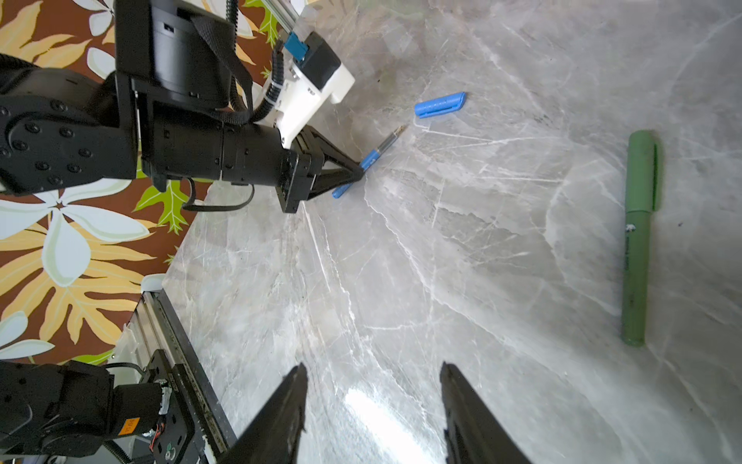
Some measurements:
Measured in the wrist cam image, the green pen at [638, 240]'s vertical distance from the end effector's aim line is 0.007 meters up.
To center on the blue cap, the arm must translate right.
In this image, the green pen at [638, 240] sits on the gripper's right.
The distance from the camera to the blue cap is 0.296 meters.
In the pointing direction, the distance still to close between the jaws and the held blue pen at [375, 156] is 0.272 meters.
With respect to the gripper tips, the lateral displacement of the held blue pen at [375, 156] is 0.005 meters to the right.
